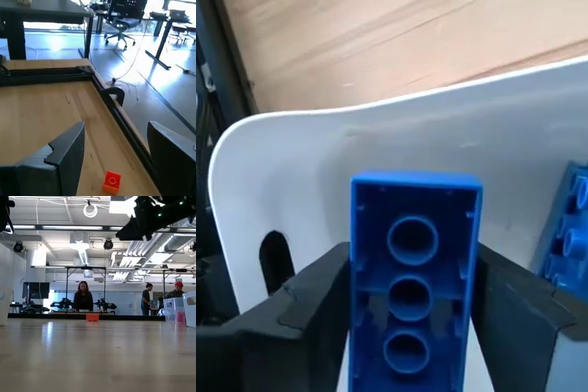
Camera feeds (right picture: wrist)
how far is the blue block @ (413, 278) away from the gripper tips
0.8 in
